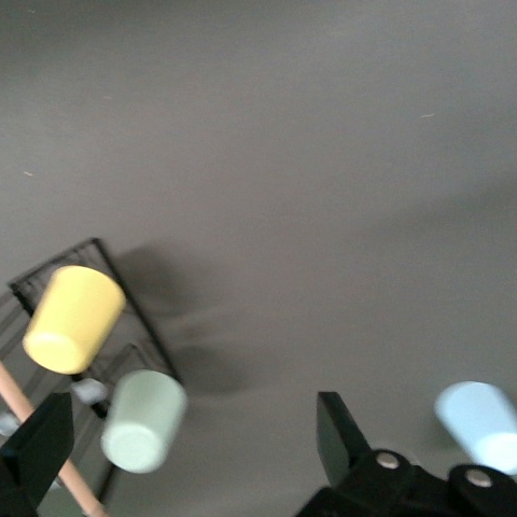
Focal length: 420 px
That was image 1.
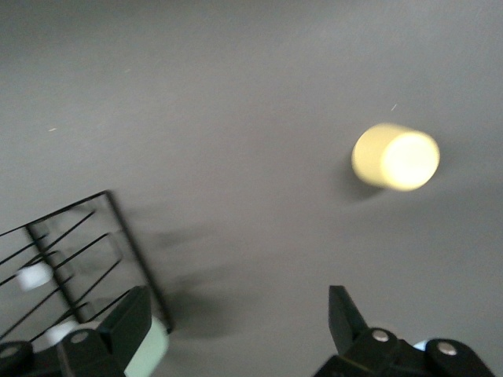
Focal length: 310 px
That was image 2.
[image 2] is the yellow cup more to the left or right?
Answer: right
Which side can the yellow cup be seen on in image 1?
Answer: left
